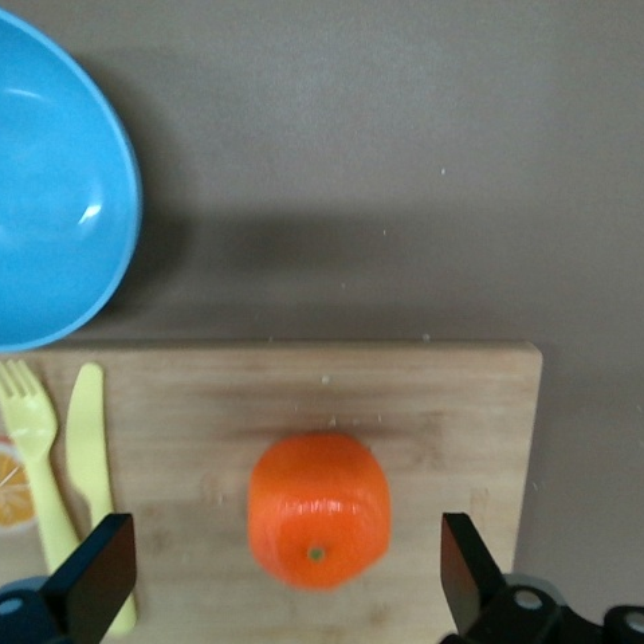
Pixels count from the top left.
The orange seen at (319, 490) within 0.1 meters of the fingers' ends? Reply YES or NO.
YES
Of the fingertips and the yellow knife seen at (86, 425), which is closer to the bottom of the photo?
the fingertips
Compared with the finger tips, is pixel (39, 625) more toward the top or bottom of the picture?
bottom
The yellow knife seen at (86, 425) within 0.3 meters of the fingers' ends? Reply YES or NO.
YES
